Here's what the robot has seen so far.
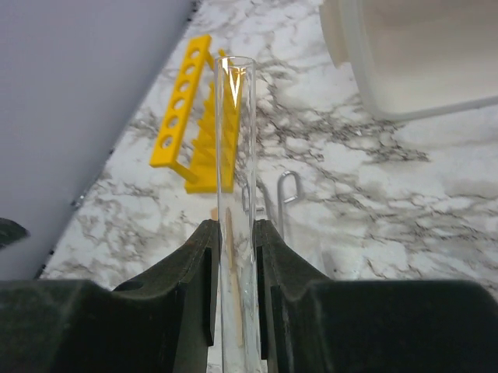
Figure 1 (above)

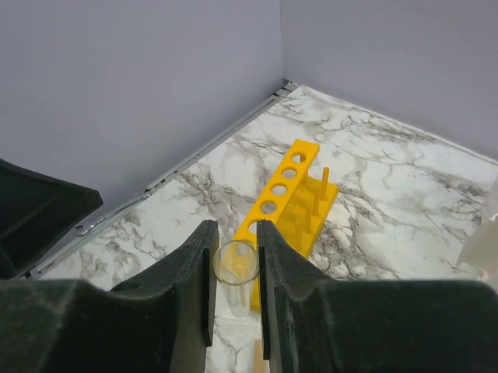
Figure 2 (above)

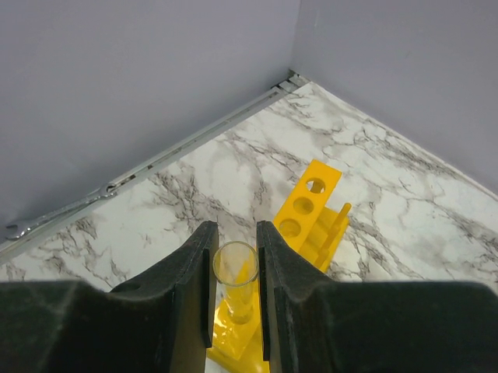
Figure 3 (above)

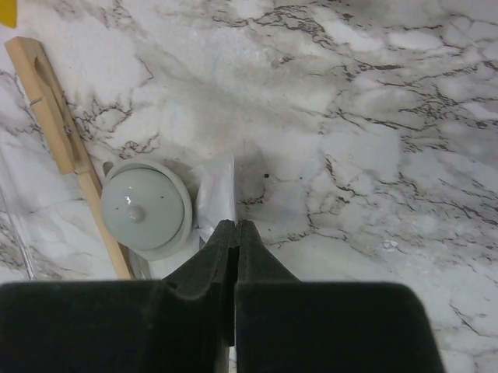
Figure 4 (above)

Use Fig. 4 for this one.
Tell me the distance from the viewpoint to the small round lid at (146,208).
185 mm from the camera.
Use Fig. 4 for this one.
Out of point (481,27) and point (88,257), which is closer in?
point (481,27)
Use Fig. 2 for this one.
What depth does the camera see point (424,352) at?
I'd estimate 29 mm.
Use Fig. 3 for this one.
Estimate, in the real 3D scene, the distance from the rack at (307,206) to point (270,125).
approx 233 mm
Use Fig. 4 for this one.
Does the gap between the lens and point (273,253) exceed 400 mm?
no
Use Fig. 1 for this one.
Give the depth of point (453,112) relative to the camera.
350 mm from the camera.
